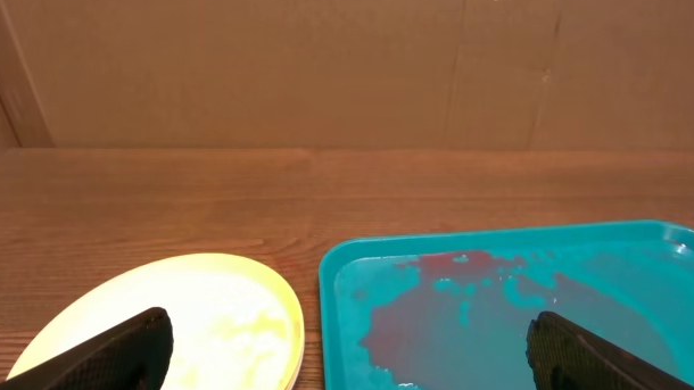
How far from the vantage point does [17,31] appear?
54.5 centimetres

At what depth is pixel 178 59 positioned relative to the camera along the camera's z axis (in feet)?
1.845

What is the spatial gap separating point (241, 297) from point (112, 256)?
0.165 metres

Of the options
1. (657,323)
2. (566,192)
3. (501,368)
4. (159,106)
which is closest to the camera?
(501,368)

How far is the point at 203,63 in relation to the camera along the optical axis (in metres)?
0.565

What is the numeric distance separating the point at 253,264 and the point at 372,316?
11.1 centimetres

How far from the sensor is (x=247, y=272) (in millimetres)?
320

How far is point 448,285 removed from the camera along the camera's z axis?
1.105 ft

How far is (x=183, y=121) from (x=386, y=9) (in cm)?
36.4

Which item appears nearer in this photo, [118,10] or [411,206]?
[411,206]

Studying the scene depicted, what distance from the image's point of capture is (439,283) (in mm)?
338

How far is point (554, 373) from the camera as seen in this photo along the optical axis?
8.4cm

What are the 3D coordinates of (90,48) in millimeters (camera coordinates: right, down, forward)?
(-384, -220, 555)

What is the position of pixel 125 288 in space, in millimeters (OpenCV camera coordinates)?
(-182, 77, 303)

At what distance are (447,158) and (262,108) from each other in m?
0.308

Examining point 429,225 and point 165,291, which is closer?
point 165,291

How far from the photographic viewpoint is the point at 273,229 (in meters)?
0.419

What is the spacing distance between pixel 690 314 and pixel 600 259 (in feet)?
0.260

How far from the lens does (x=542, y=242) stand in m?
0.387

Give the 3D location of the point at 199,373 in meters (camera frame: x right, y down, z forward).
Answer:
(-0.104, 0.126, 0.259)

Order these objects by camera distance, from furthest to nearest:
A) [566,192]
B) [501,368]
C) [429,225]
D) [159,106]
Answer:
[159,106]
[566,192]
[429,225]
[501,368]

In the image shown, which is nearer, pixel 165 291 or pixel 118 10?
pixel 165 291

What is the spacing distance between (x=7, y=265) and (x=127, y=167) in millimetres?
222
